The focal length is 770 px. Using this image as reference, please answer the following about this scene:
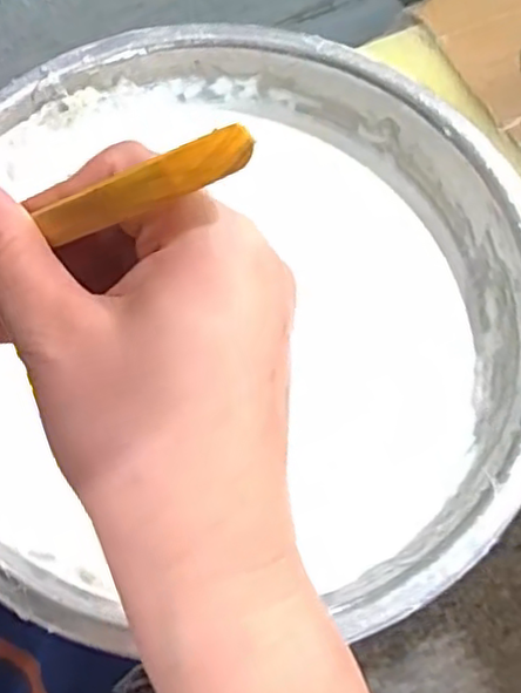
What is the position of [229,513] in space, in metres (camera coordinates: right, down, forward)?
(-0.008, 0.038, 0.179)

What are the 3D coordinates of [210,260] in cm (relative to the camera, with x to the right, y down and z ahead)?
(-1.3, -2.1, 18.6)

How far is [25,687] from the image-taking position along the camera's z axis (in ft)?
1.228

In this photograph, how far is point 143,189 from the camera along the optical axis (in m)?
0.182

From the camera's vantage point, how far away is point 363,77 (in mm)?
447

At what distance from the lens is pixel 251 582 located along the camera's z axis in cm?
18.3

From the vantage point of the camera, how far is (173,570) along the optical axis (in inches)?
6.90

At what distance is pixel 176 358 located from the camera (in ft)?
0.582

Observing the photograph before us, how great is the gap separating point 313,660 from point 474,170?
12.18 inches

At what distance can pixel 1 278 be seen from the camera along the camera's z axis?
0.189 metres

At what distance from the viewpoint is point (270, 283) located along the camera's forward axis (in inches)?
7.62

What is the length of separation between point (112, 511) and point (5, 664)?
9.83 inches

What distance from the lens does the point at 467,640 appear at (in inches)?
46.67

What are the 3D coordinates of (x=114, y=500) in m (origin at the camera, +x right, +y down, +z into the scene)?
(-0.034, 0.035, 0.175)
